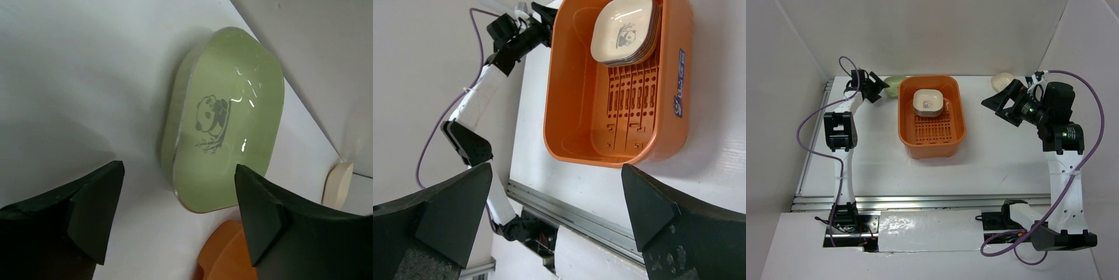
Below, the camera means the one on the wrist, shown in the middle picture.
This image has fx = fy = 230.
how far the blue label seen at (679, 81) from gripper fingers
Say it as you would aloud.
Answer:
Three hundred thirty millimetres.
